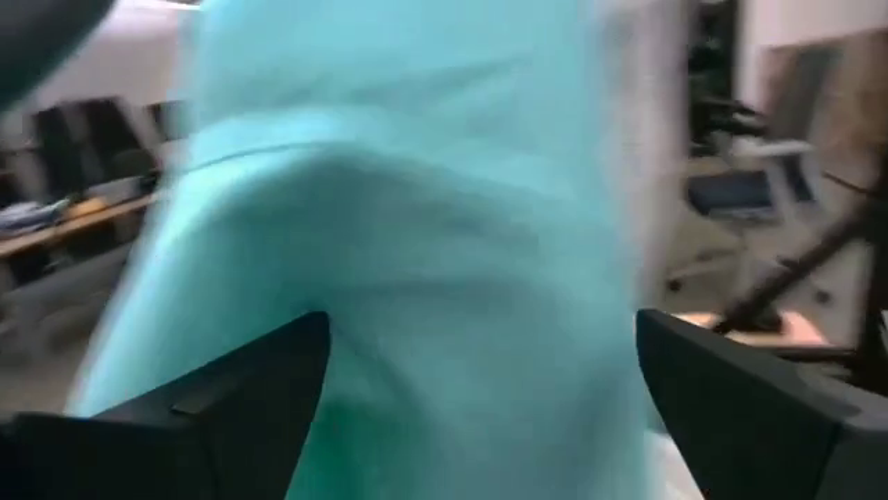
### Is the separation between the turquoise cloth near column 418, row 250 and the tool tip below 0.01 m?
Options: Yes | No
No

